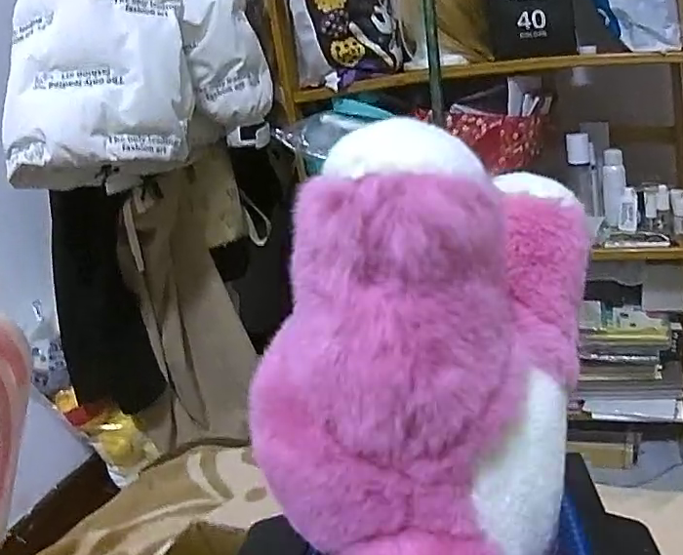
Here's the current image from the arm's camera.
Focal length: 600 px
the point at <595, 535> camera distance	81 millimetres
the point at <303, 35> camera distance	983 millimetres
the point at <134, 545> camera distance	517 millimetres
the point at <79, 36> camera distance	759 millimetres
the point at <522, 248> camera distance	98 millimetres
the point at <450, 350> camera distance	81 millimetres
